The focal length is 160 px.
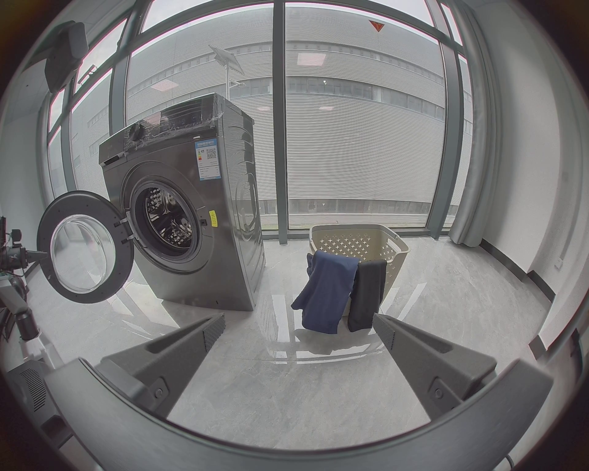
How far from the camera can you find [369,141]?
3.427ft

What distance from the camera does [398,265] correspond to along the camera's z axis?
539 millimetres

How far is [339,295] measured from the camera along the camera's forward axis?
51.2 centimetres

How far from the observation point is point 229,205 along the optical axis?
1.511ft

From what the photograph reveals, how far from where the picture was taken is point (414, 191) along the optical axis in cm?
122.8

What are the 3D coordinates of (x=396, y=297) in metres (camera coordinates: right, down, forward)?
(0.551, 0.342, 0.735)

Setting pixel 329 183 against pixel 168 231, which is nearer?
pixel 168 231

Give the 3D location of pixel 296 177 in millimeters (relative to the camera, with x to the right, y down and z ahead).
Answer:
(9, -439, 1175)

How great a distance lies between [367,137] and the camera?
1.031 m

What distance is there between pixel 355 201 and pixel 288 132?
755 millimetres

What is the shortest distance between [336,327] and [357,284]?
236 millimetres

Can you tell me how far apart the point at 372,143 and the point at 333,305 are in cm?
118.4

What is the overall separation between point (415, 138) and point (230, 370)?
6.227ft

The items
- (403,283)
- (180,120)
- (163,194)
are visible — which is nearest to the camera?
(180,120)

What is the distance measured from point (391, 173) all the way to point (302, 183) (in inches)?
30.10

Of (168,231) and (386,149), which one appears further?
(386,149)

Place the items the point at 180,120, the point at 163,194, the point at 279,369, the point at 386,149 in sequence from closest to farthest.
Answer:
the point at 180,120, the point at 279,369, the point at 163,194, the point at 386,149

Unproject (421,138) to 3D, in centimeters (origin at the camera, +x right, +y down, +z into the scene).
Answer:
(107.9, -82.0, 100.2)

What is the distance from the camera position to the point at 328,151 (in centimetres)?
108.9

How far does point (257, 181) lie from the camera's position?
1.157 m

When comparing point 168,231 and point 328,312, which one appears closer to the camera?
point 328,312

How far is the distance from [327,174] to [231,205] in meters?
0.906

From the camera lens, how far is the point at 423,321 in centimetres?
58.0
